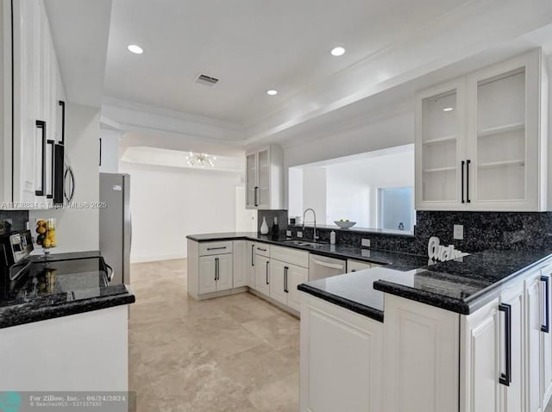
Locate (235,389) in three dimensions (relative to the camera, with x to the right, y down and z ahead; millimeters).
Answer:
(-302, 1379, 2131)

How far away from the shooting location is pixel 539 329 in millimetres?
1619

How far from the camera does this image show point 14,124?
1.00 meters

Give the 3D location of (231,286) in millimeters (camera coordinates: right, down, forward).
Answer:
(-682, 1238, 4348)

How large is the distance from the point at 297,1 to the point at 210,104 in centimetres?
224

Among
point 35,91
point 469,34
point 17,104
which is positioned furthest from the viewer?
point 469,34

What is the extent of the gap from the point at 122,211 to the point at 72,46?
2.02 m

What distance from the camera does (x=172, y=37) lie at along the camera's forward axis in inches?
95.0

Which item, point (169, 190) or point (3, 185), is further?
point (169, 190)

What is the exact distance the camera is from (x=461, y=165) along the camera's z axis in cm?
216

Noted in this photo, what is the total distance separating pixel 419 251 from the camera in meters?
2.79

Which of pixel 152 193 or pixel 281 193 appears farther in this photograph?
pixel 152 193

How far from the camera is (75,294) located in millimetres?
1311

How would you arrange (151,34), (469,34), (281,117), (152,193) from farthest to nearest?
(152,193), (281,117), (151,34), (469,34)

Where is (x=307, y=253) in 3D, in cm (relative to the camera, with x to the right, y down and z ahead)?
(37, 57, 336)

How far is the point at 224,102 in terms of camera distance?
3.85m

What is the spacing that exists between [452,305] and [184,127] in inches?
166

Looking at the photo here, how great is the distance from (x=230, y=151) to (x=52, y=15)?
3.84m

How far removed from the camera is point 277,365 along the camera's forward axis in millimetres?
2449

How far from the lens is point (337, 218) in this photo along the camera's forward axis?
7.05 m

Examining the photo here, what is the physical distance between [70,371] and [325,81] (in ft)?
10.6

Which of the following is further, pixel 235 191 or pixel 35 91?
pixel 235 191

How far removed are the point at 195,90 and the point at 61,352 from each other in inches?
121
